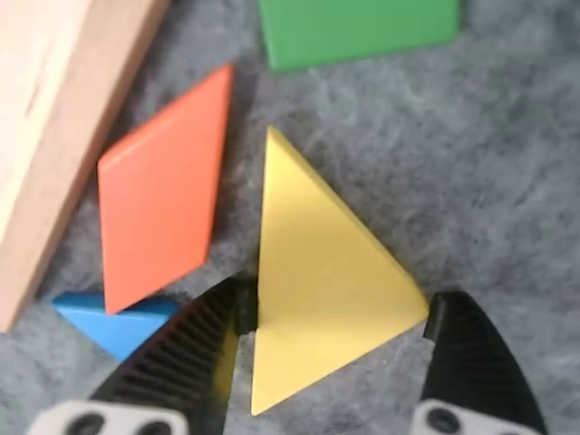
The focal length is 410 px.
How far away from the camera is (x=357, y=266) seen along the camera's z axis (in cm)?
10.7

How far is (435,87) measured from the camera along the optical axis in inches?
3.61

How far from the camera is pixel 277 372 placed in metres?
0.128

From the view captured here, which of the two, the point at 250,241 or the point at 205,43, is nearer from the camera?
the point at 205,43

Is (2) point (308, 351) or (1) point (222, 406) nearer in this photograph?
(1) point (222, 406)

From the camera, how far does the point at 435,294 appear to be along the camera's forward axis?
0.114 meters

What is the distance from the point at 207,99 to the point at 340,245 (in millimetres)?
47

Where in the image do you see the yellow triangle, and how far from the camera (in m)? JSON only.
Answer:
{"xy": [317, 273], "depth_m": 0.109}

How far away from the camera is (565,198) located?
0.104m

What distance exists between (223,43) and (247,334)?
0.274 feet

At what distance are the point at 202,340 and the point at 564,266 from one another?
0.099m

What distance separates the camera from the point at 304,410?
14.8cm

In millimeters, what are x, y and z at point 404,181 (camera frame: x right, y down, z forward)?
(30, -8, 103)

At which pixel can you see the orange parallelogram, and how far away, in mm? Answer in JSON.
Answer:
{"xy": [164, 194], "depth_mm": 97}

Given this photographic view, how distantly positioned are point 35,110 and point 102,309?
57 mm

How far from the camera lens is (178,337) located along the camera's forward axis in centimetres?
9.4

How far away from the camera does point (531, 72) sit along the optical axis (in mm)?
89

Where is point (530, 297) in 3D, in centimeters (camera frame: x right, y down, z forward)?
(7.1, 2.5, 11.9)

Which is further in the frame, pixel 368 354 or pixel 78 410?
pixel 368 354

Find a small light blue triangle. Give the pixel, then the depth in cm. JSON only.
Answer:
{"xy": [113, 321], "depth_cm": 12.0}
